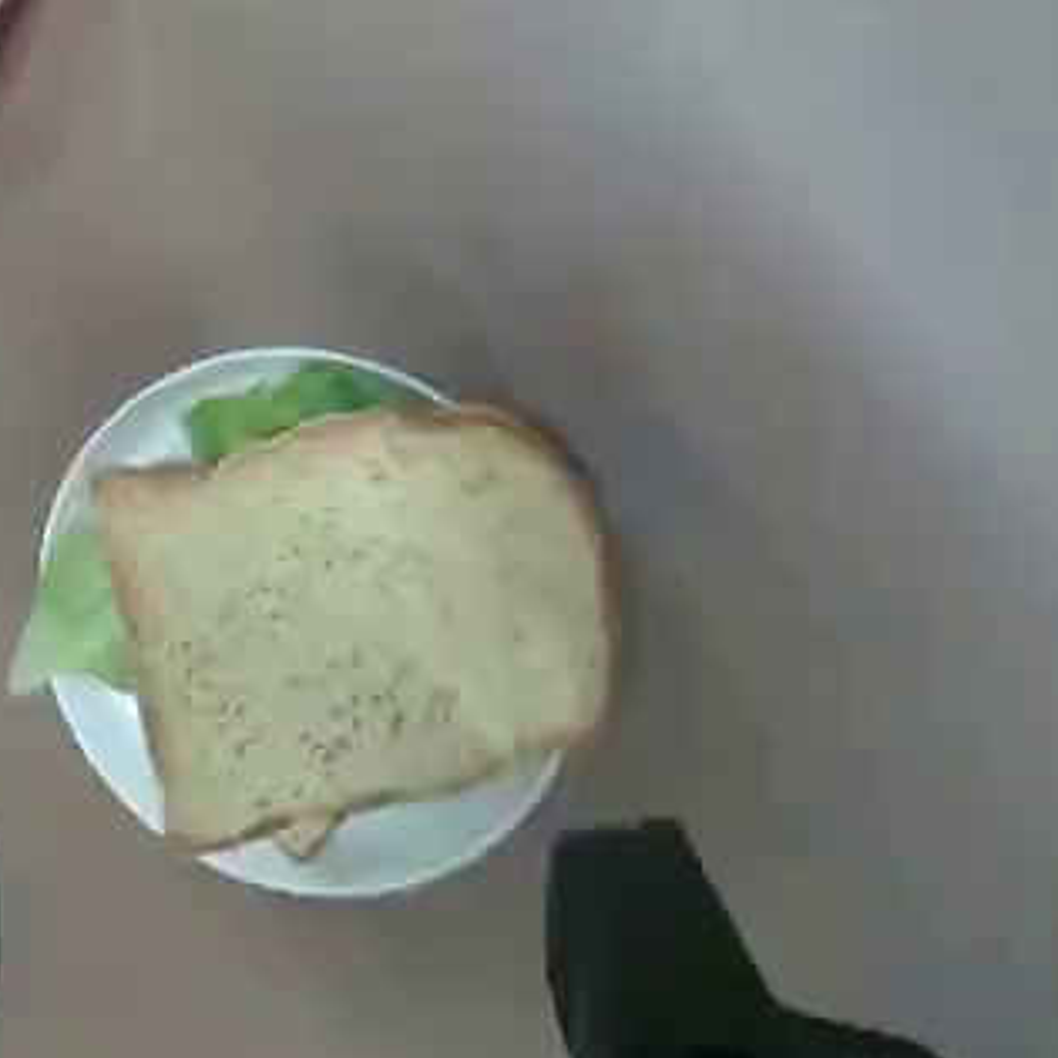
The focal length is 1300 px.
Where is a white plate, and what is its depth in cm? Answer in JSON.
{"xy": [394, 848], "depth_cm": 43.1}
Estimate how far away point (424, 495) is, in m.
0.355
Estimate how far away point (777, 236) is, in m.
0.380
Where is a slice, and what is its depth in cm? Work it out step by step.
Position in the image: (364, 602)
Endpoints: (140, 664), (604, 552)
Apparent size = sqrt((604 - 140)^2 + (664 - 552)^2) = 477 px
Real size: about 13.4 cm
Distance from the camera = focal length * real size / apparent size = 1300 * 13.4 / 477 = 36.5 cm
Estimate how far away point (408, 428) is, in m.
0.361
